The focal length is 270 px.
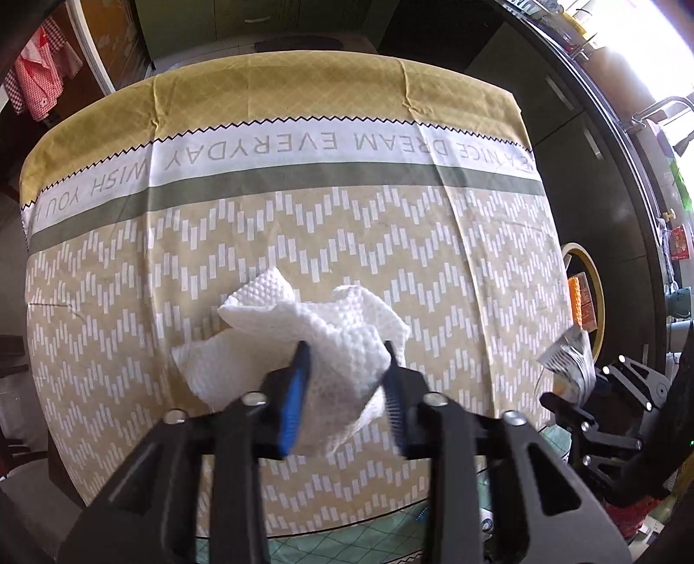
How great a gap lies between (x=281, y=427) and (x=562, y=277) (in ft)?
1.109

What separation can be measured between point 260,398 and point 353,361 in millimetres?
40

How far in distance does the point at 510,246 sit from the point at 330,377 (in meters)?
0.222

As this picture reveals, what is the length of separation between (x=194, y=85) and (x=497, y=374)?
1.238ft

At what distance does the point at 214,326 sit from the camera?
0.159 m

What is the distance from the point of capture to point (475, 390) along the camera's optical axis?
0.194 meters

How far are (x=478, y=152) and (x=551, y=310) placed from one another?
0.192 meters

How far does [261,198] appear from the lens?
0.179 metres

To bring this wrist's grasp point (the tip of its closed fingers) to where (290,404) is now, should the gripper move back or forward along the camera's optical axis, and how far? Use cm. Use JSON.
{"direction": "back", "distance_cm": 5.5}

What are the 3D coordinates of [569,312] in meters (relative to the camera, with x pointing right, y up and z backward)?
(0.276, -0.034, -0.240)

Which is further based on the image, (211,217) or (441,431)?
(211,217)

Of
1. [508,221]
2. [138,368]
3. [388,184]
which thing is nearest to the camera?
[138,368]

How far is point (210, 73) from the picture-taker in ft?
0.526

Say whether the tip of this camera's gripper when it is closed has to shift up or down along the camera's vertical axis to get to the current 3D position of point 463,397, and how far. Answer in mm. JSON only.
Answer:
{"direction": "down", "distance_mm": 59}

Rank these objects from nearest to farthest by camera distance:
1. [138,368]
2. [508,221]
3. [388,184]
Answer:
[138,368] < [388,184] < [508,221]

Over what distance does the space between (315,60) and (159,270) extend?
22.5cm

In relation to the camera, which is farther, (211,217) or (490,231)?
(490,231)

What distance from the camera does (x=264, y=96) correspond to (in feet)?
0.614

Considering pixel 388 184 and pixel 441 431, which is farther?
pixel 388 184

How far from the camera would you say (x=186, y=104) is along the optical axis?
0.550ft

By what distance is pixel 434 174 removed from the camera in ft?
0.710

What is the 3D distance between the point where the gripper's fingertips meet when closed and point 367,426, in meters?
0.080

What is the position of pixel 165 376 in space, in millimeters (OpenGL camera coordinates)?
(-122, -63, -145)

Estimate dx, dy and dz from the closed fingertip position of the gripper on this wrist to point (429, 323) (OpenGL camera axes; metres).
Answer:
(0.064, 0.005, -0.062)

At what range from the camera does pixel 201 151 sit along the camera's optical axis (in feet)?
0.566

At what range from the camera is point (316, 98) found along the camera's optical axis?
199 mm

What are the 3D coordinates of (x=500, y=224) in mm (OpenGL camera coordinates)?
(154, 59, -227)
